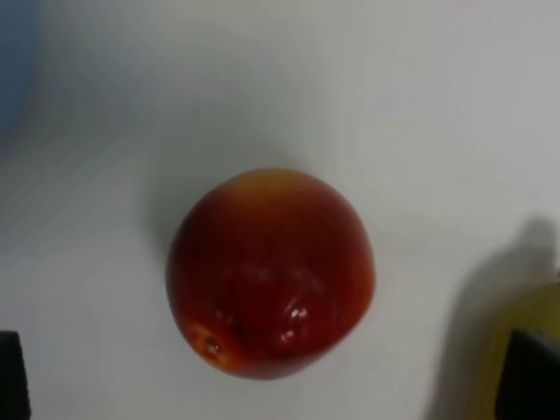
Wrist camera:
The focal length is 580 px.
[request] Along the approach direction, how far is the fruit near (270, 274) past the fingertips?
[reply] 0.060 m.
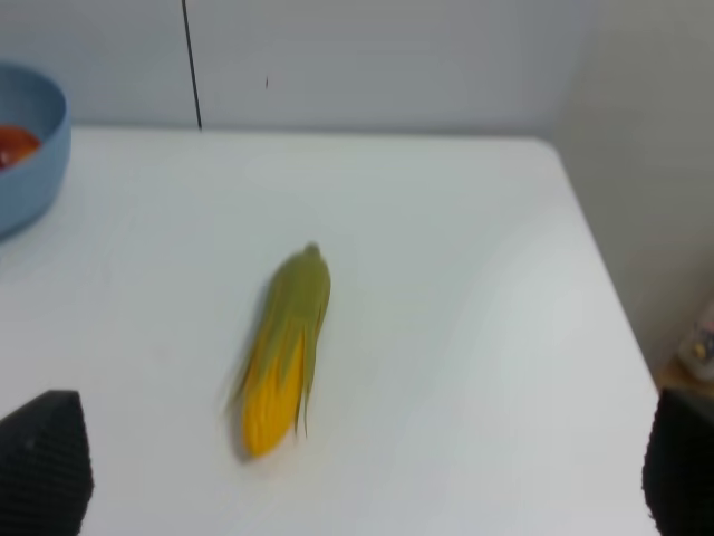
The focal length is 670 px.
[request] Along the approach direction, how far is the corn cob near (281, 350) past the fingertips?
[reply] 0.327 m.
